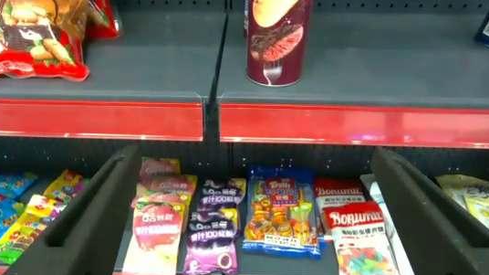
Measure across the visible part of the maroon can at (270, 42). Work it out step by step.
Actual size: about 6.0 cm
Endpoints: (247, 42), (305, 42)
Size in pixels = 305 - 247 = 58 px
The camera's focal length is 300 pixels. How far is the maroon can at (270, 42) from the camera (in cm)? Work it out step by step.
Distance from the camera = focal length * actual size / size in pixels = 300 * 6.0 / 58 = 31.0 cm
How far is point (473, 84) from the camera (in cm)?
33.9
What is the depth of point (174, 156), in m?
0.779
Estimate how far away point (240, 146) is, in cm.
74.6
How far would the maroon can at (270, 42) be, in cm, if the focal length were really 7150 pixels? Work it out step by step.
Distance from the camera = focal length * actual size / size in pixels = 7150 * 6.0 / 58 = 739.7 cm
